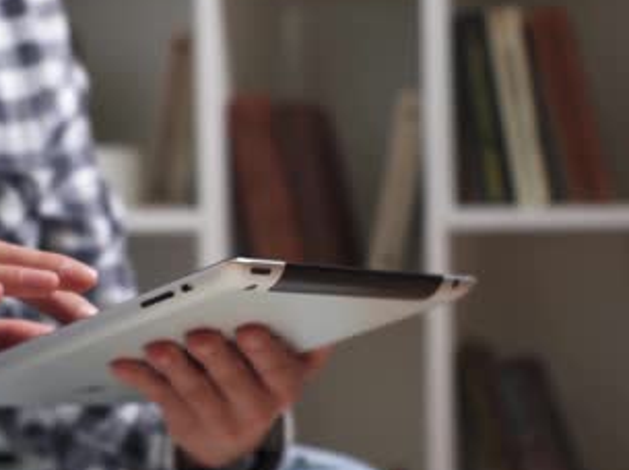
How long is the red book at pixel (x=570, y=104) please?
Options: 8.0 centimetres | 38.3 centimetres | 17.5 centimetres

17.5 centimetres

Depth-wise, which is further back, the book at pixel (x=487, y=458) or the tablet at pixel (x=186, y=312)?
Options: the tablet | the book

the book

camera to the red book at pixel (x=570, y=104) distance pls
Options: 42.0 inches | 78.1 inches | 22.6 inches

78.1 inches

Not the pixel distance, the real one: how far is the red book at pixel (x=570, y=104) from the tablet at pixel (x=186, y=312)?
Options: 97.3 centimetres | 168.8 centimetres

97.3 centimetres

